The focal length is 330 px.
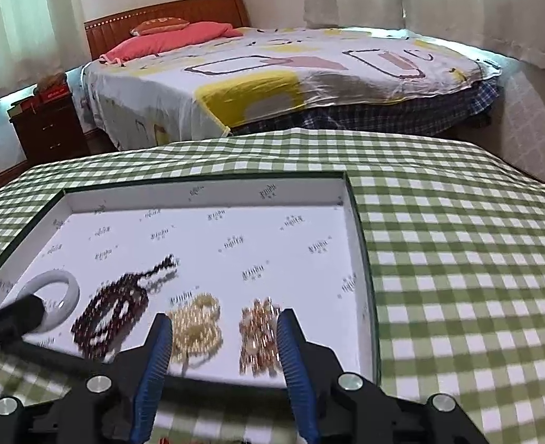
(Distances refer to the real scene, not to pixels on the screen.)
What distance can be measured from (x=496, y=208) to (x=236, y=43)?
1465 millimetres

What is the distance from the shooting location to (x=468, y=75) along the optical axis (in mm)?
1004

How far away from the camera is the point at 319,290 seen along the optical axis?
0.232 metres

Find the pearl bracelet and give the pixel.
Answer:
(198, 323)

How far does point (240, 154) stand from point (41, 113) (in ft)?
6.353

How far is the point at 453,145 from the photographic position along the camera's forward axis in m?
0.482

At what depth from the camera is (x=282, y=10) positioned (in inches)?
85.10

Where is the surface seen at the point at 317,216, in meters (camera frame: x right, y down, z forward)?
(0.043, -0.005, 0.306)

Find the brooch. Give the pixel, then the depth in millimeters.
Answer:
[259, 333], 191 millimeters

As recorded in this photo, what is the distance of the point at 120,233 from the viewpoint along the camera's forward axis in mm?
307

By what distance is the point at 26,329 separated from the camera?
0.376 feet

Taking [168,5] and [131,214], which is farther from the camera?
[168,5]

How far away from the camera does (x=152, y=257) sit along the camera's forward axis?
27.5 cm

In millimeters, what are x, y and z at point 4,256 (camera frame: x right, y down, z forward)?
(-266, 30, 240)

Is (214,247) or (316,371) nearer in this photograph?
(316,371)

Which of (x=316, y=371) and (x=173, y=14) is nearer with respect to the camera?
(x=316, y=371)

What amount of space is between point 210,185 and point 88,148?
2.099 meters

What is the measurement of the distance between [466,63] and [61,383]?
1.533m

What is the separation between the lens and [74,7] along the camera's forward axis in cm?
161.4
